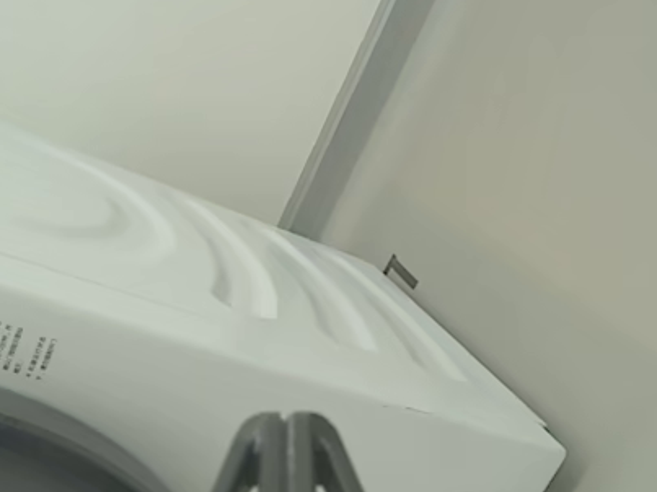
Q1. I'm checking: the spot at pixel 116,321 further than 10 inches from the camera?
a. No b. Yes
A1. b.

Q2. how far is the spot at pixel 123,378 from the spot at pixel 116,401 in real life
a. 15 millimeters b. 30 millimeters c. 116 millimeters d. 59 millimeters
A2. a.

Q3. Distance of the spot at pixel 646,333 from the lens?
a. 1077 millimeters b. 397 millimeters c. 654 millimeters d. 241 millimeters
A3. c.

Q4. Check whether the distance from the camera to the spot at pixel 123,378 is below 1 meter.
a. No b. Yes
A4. b.

